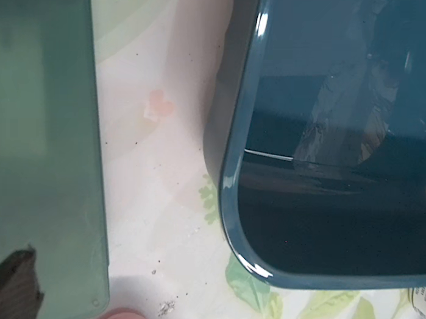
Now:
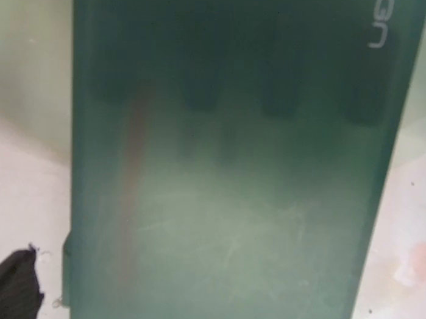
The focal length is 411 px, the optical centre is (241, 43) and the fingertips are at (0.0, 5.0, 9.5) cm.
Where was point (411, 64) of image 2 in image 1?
out of view
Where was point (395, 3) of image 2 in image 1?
out of view
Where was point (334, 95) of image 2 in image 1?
out of view
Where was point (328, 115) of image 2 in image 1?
[52, 2]
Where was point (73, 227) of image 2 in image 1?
out of view
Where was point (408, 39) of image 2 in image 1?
out of view
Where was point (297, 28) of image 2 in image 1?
out of view
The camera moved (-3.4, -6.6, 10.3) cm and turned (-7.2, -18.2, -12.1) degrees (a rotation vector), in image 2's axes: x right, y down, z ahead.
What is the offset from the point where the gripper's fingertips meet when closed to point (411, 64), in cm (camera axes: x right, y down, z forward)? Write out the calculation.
In image 1: out of view, so can't triangulate
Depth by eye ≈ 8.4 cm
Right of the camera = (x - centre x) · depth / focal length = (411 - 241) · 8.4 / 411 = 3.5 cm
Down from the camera = (y - centre y) · depth / focal length = (64 - 43) · 8.4 / 411 = 0.4 cm
Offset = (right, down, depth) - fingertips = (3.5, 0.4, 8.4) - (0.0, 5.0, 9.5) = (3.5, -4.6, -1.1) cm
Between the fingers? no
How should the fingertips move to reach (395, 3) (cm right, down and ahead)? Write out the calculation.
In image 1: out of view, so can't triangulate
Depth by eye ≈ 7.9 cm
Right of the camera = (x - centre x) · depth / focal length = (395 - 241) · 7.9 / 411 = 3.0 cm
Down from the camera = (y - centre y) · depth / focal length = (3 - 43) · 7.9 / 411 = -0.8 cm
Offset = (right, down, depth) - fingertips = (3.0, -0.8, 7.9) - (0.0, 5.0, 9.5) = (3.0, -5.8, -1.6) cm
Between the fingers? no
